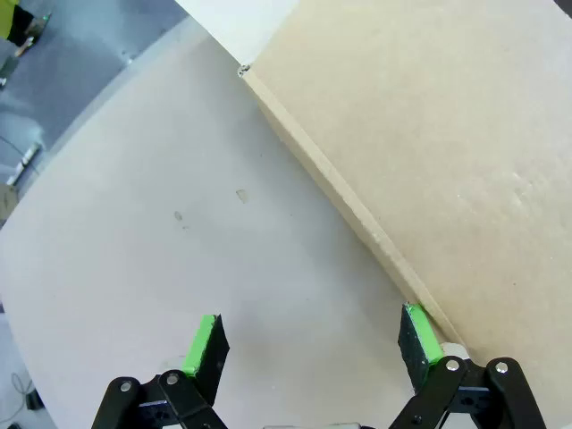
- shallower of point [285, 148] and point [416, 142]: Point [416, 142].
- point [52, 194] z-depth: 30.5 cm.
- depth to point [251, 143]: 26.3 cm.
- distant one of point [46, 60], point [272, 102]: Point [46, 60].
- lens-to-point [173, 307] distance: 25.9 cm.
